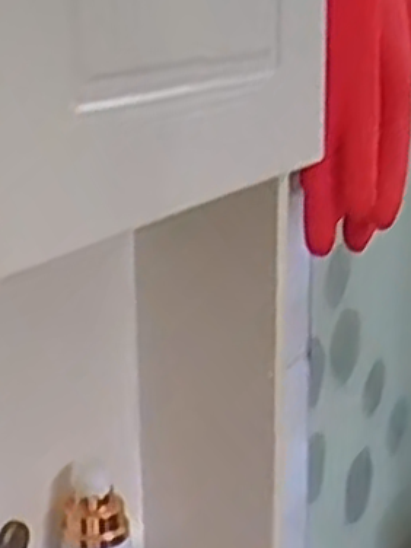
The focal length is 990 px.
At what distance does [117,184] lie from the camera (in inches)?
19.84

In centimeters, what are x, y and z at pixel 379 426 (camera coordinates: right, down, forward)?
(16.1, 14.1, 90.7)

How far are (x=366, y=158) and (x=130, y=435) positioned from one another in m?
0.210

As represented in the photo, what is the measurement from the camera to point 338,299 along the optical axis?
2.667 feet

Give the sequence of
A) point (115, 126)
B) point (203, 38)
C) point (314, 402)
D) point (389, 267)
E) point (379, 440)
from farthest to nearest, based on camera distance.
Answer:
point (389, 267) > point (379, 440) > point (314, 402) > point (115, 126) > point (203, 38)

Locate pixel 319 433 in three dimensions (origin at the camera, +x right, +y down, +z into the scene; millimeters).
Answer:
(95, 132, 814)

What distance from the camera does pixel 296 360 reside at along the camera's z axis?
77.0 cm

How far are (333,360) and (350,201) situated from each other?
0.267m

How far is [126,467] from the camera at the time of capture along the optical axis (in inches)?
21.62

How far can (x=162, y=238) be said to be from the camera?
1.694ft

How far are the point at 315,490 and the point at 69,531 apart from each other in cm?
38.7

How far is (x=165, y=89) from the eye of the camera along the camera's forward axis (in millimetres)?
469

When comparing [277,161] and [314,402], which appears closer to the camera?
[277,161]

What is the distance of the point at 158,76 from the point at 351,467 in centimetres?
51.4

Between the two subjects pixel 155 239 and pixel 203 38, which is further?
pixel 155 239

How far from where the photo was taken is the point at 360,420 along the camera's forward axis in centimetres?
88.1

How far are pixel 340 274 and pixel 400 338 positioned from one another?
73.5 centimetres

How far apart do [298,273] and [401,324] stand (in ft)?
2.534

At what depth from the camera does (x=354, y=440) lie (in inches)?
34.55

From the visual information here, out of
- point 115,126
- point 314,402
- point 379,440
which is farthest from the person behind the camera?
point 379,440

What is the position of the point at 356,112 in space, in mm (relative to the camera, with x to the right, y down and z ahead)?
(86, -91, 576)

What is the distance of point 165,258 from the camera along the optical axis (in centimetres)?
52.0

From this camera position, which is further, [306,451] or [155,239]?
[306,451]
